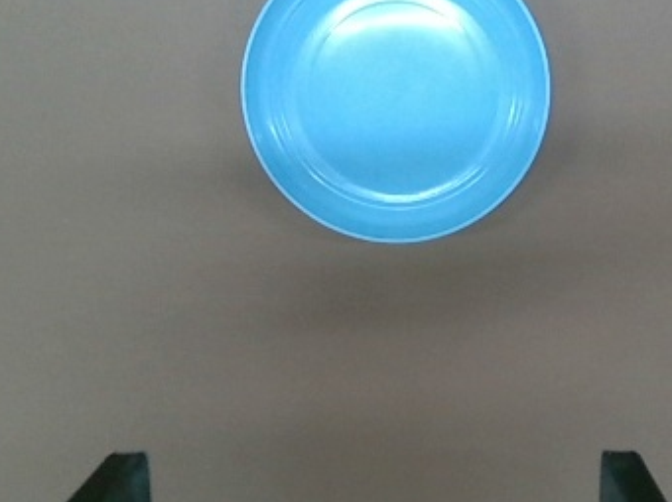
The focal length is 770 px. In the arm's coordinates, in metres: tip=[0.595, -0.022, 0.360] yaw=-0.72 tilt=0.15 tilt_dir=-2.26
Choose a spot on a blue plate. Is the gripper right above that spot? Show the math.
Blue plate: at (395, 81)
Going straight down, the gripper lands at: (407, 147)
Offset right in the image ≈ -0.007 m
Offset up in the image ≈ 0.044 m
Image right, in the arm's axes = (cos(yaw), sin(yaw)) = (cos(-0.72), sin(-0.72)) = (0.752, -0.659)
Image up, in the arm's axes = (-sin(yaw), cos(yaw)) = (0.659, 0.752)
Move = offset right × image right + offset up × image up = -0.007 × (0.752, -0.659) + 0.044 × (0.659, 0.752) = (0.024, 0.038) m
Goal = tip + move = (0.595, -0.022) + (0.024, 0.038) = (0.619, 0.016) m
Distance to move = √(0.024² + 0.038²) = 0.045 m
Lined up (within 0.02 m)? 0.045 ≥ 0.02, so no
